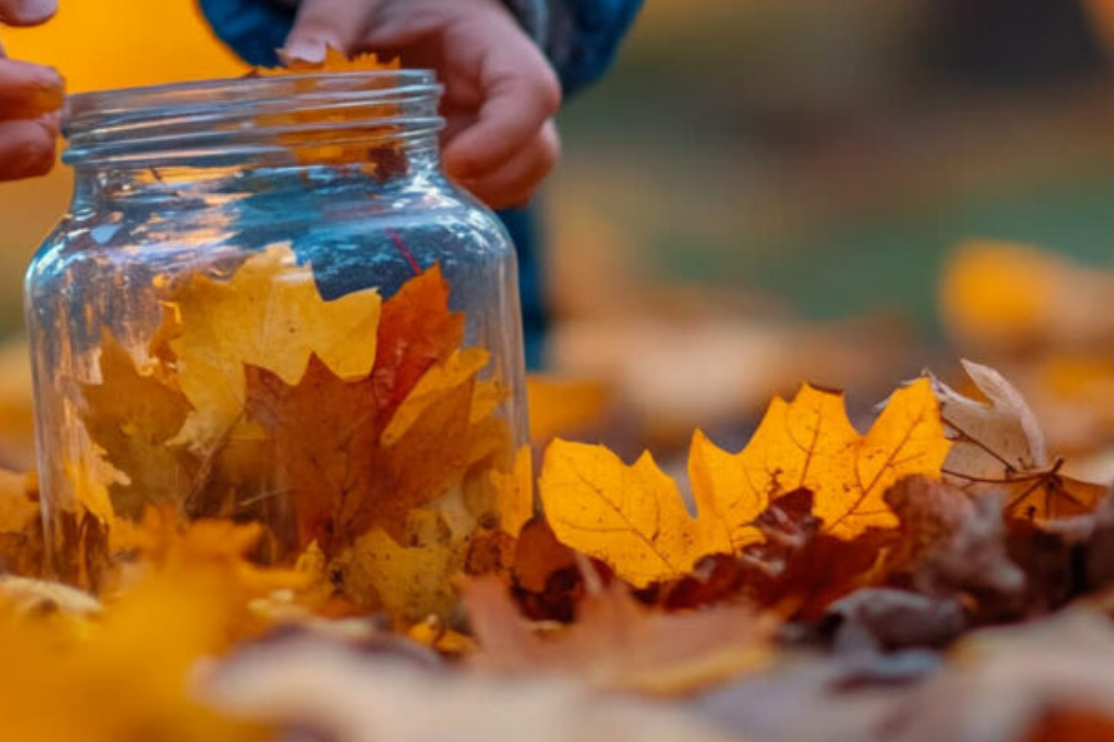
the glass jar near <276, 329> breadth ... 0.110 m
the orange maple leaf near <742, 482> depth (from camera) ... 0.625 m
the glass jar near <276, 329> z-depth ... 0.620 m
